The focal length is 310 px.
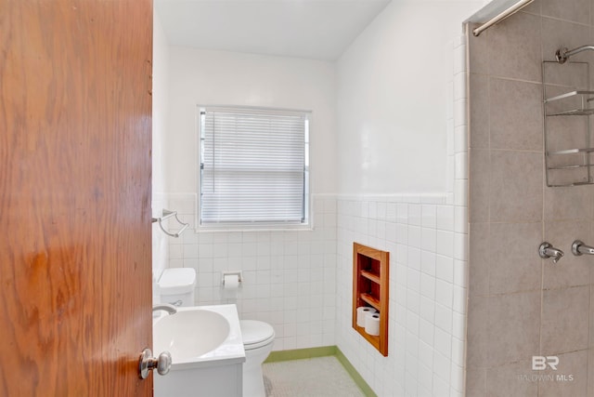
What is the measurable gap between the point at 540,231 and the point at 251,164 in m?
1.98

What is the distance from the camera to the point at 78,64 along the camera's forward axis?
0.49 meters

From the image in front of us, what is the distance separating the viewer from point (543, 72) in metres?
1.42

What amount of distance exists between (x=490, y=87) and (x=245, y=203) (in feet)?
6.16

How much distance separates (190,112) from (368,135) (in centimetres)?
139

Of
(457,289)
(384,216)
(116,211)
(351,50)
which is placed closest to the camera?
(116,211)

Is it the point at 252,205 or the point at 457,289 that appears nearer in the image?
the point at 457,289

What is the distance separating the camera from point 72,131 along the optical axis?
0.47 metres

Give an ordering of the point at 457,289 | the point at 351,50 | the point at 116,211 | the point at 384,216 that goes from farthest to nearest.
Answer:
the point at 351,50 > the point at 384,216 > the point at 457,289 > the point at 116,211

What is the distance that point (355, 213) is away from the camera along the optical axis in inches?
92.1

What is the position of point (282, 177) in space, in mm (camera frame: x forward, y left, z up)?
(2709, 124, 184)

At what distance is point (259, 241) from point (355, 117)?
1243 millimetres

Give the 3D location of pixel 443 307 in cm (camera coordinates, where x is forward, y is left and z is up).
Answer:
(144, -67, -50)

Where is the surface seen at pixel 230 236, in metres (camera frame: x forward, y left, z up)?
(2.54, 0.54, -0.31)

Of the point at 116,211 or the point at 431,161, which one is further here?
the point at 431,161

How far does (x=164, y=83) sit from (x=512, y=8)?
6.66ft

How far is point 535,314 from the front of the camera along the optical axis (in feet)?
4.66

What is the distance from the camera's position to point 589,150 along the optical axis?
1.22 m

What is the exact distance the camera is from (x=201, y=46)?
2.45 meters

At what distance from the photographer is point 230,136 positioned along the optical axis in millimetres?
2607

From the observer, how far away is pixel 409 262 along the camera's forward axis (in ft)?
5.56

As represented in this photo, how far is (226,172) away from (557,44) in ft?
7.15
